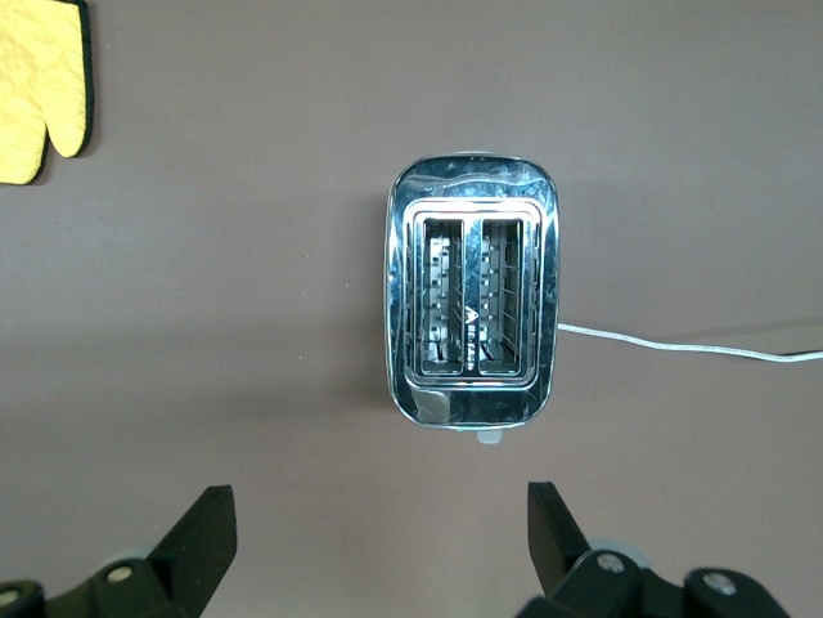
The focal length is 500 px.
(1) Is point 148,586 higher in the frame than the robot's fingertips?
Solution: no
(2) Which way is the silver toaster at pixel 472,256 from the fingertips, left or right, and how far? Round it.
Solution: 6 centimeters to the right
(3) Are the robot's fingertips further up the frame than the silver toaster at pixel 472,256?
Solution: no
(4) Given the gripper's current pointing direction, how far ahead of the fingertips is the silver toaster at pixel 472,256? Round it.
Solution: 29 centimeters
